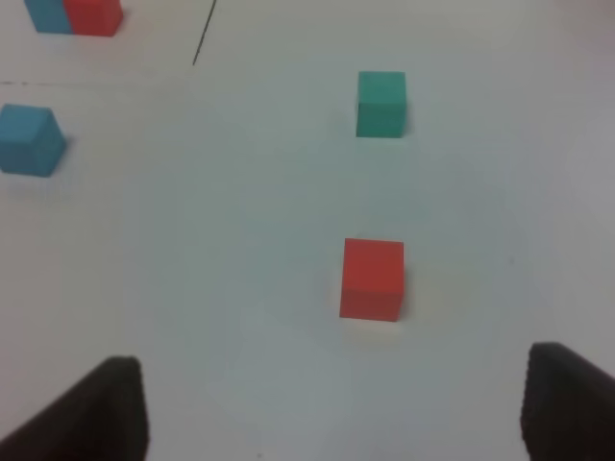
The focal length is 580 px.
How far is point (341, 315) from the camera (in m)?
0.406
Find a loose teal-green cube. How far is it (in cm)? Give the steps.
Pixel: (381, 105)
Edges: (381, 72), (381, 137)
Apparent size = 137 - 72 = 65 px
True size ~ 5.6 cm
Distance from the camera = focal length * true size / apparent size = 580 * 5.6 / 65 = 50.0 cm
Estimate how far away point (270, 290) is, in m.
0.420
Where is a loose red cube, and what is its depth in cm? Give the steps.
Pixel: (374, 279)
Edges: (370, 319), (376, 240)
Apparent size = sqrt((376 - 370)**2 + (319 - 240)**2) = 79 px
True size ~ 5.5 cm
Distance from the camera = focal length * true size / apparent size = 580 * 5.5 / 79 = 40.4 cm
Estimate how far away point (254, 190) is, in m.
0.482
